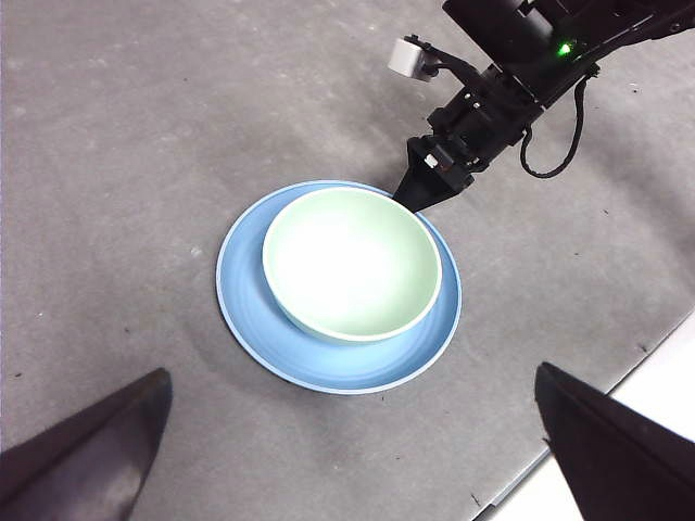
> dist the white floor @ column 664, row 370 to the surface at column 90, row 457? Roughly is fine. Write numbers in words.
Forty-eight centimetres.
> Which is nearer to the camera, would you say: the surface at column 407, row 369 or the white floor @ column 664, row 370?
The surface at column 407, row 369.
> What is the range offset of the surface at column 645, row 288 behind the bowl @ column 353, row 261? Roughly is fine. Write numbers in words.
Six centimetres.
